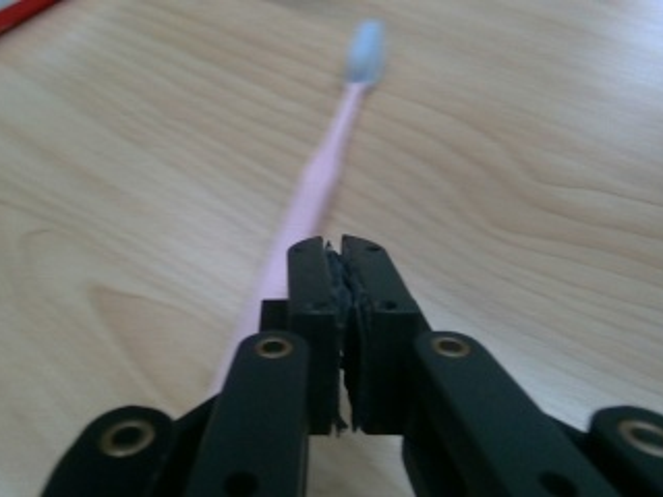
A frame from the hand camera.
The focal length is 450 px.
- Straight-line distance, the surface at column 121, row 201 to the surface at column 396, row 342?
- 0.14 metres
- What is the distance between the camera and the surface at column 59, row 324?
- 0.15 metres
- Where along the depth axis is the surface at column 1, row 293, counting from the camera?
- 0.15 metres
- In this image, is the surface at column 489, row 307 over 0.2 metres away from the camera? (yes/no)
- no
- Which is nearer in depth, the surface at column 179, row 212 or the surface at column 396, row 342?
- the surface at column 396, row 342
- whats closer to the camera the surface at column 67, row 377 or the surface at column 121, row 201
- the surface at column 67, row 377
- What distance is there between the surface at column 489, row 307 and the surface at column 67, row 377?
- 0.13 metres
